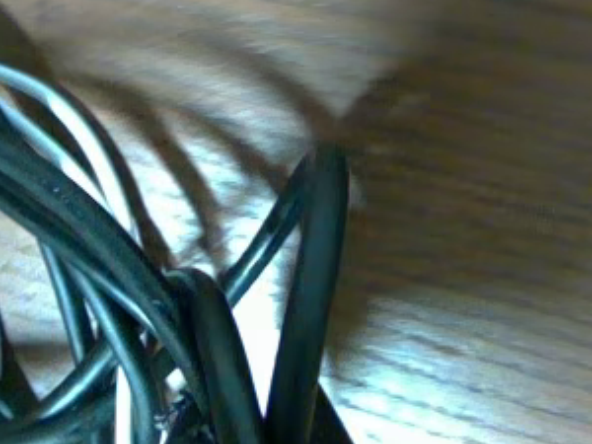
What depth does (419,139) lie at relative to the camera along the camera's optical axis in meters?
0.106

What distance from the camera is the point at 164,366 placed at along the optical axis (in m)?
0.103

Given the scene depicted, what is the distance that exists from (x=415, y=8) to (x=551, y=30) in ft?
0.067

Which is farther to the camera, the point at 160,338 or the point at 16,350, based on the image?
the point at 16,350

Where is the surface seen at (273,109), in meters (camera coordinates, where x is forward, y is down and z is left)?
(0.109, -0.019, 0.004)

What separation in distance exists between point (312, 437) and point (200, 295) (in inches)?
1.04

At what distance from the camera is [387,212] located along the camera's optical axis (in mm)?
110

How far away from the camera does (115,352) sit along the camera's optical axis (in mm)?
101

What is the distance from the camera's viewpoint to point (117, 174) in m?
0.116

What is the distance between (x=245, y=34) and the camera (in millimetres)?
106

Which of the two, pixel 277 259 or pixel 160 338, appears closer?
pixel 160 338

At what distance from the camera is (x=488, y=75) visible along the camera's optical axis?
102mm

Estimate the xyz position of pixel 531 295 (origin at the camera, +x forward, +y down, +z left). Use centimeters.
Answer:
(10.9, 1.2, -3.8)

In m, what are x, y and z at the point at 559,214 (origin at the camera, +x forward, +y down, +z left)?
(0.105, -0.001, -0.041)

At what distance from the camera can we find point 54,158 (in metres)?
0.115

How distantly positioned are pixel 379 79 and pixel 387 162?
1.4cm

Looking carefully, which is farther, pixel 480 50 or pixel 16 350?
pixel 16 350

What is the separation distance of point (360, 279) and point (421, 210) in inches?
0.63

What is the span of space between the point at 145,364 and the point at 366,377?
1.59 inches

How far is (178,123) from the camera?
0.112 meters

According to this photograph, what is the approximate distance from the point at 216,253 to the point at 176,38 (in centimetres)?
3.9
